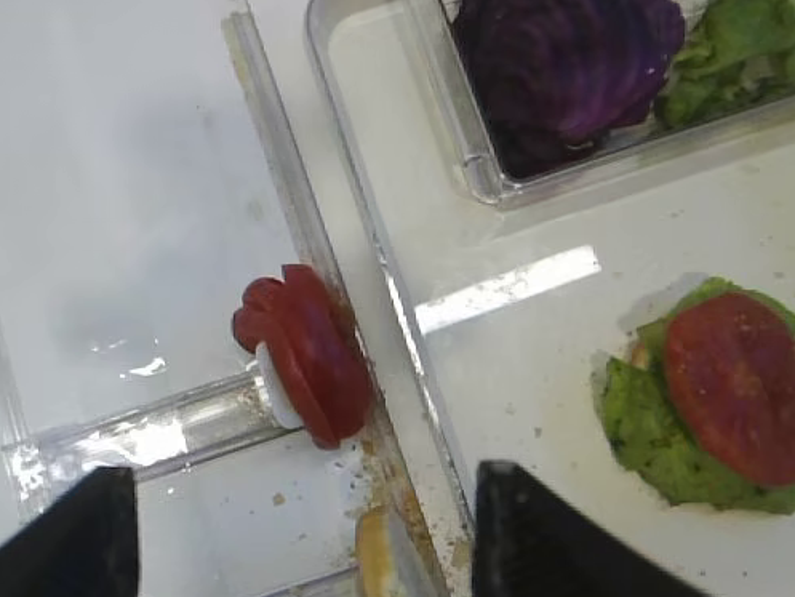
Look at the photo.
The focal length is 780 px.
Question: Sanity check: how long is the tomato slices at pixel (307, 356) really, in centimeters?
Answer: 8.0 centimeters

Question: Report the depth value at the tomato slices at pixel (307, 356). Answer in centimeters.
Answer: 32.6 centimeters

